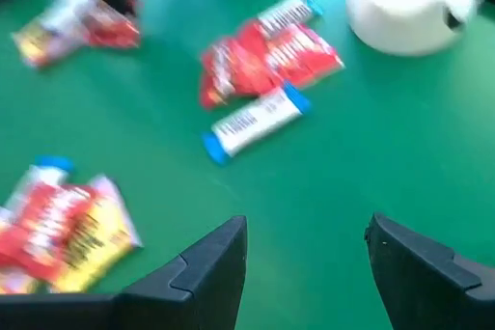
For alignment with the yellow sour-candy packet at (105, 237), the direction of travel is left.
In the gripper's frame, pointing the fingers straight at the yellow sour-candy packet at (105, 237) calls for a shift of 148 millimeters to the left and 75 millimeters down.
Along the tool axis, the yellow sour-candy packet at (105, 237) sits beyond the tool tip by 114 millimeters.
